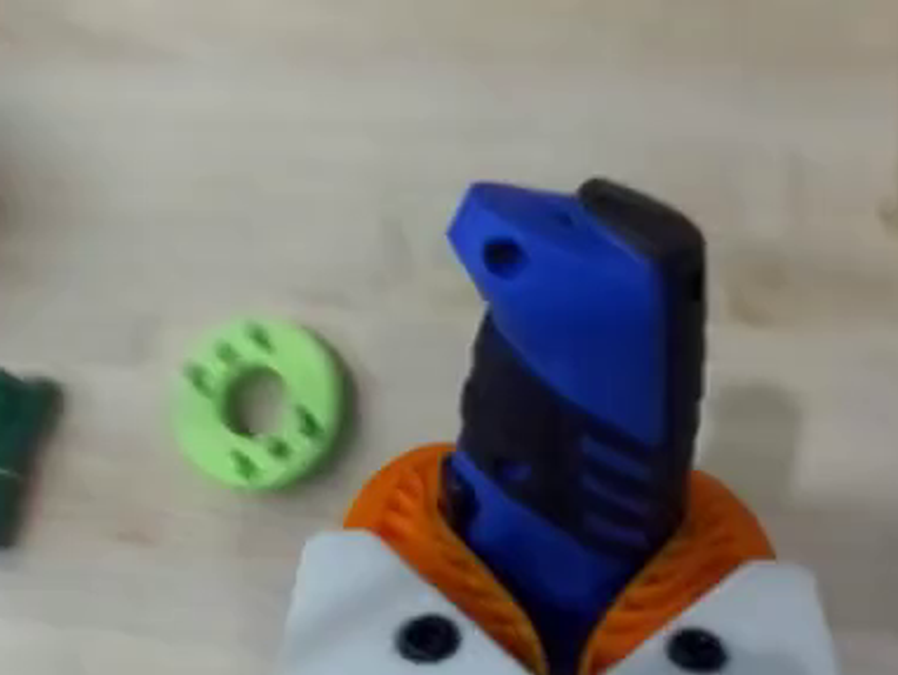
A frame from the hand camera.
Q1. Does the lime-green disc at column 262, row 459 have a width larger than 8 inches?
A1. no

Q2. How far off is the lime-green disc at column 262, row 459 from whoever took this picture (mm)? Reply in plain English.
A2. Along the camera's viewing axis, the lime-green disc at column 262, row 459 is 428 millimetres out.

